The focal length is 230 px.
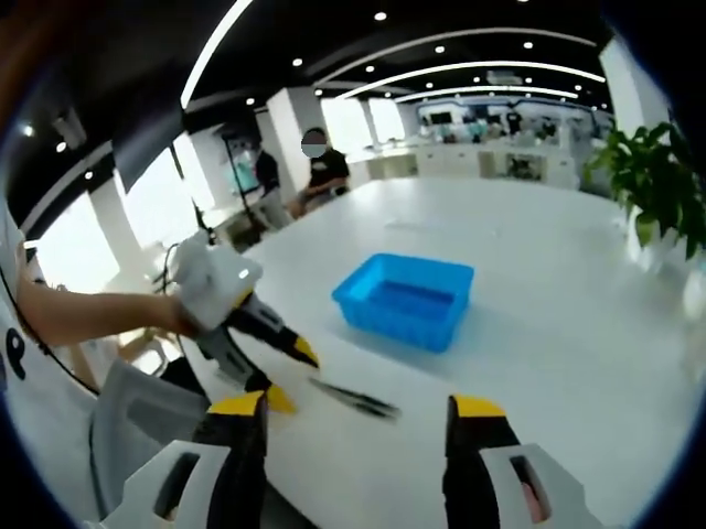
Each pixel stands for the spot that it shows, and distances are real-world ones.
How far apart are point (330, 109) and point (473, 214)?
17.203ft

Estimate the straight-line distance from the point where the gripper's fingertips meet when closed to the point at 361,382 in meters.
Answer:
0.146

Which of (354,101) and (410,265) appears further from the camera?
(354,101)

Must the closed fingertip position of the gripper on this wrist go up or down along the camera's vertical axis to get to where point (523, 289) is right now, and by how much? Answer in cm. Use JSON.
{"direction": "up", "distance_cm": 4.8}

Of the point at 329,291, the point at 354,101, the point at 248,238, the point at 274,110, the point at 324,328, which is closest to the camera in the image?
the point at 324,328

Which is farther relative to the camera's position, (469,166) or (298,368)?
(469,166)

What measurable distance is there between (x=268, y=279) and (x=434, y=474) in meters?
0.522

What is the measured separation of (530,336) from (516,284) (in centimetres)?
11.1

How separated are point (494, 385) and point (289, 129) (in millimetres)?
4318

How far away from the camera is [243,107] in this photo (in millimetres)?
3142

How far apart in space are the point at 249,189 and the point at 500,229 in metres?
1.846

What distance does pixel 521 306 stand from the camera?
0.912 ft

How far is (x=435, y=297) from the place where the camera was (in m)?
0.345

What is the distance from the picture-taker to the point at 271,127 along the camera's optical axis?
3844mm

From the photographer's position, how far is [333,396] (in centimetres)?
25.1

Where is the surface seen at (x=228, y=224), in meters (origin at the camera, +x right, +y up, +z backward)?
(-1.173, 0.518, -1.887)

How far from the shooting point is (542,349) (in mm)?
211

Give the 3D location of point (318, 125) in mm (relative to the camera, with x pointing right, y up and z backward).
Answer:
(-671, 2759, -3448)

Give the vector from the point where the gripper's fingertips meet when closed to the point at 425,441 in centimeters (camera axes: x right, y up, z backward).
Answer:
(6.3, -9.4, -5.5)

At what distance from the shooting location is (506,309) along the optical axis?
284mm

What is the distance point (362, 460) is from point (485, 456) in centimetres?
18.1

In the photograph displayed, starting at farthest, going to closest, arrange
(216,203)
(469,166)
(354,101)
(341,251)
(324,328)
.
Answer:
(354,101) > (216,203) > (469,166) > (341,251) > (324,328)

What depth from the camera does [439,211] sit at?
0.638m

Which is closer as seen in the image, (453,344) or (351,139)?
(453,344)

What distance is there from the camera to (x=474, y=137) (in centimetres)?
385.5

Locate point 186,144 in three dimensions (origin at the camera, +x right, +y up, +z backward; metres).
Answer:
(-3.079, 2.472, -2.878)

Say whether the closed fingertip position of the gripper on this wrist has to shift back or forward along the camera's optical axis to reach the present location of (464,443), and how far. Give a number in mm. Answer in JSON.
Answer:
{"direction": "back", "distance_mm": 66}
